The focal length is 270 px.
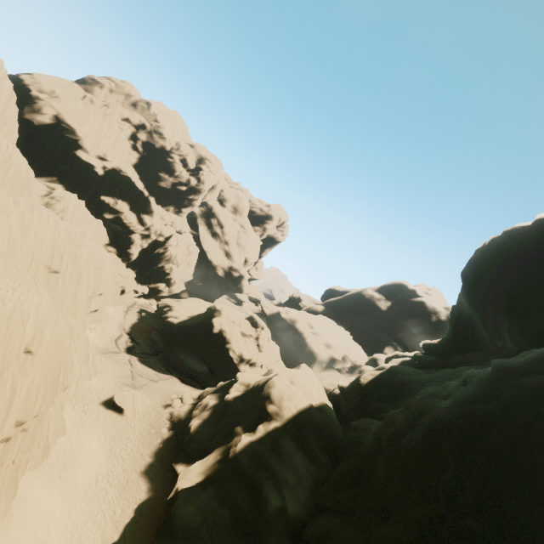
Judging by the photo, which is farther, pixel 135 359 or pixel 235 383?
pixel 135 359

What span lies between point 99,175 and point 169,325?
33104mm

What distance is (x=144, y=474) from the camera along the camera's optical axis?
23047 millimetres

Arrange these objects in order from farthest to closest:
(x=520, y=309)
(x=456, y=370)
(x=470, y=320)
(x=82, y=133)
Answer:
(x=82, y=133), (x=470, y=320), (x=456, y=370), (x=520, y=309)

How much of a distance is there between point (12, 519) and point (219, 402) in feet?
59.8

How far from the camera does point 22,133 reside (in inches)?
1796

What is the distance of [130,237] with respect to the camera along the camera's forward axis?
182ft

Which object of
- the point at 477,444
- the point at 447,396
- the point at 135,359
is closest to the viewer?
the point at 477,444

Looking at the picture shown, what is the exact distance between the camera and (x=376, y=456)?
2088 cm

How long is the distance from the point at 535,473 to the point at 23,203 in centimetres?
4504

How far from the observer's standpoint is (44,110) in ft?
149

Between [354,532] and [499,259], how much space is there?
113 feet

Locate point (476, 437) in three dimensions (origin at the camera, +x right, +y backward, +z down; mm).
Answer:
(9242, -12297, 7474)

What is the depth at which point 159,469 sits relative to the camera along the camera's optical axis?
945 inches

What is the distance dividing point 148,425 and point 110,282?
71.3ft

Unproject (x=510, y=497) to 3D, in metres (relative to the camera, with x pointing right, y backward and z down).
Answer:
(9.88, -11.27, 9.35)

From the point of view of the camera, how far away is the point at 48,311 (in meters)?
17.5

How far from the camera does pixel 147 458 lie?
81.2ft

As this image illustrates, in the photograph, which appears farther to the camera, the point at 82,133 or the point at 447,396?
the point at 82,133

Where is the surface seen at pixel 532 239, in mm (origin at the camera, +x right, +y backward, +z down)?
(30860, -32219, -3876)

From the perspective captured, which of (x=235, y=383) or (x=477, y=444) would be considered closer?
(x=477, y=444)

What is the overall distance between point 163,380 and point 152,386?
8.45ft

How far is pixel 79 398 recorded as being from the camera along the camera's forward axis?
26875 millimetres
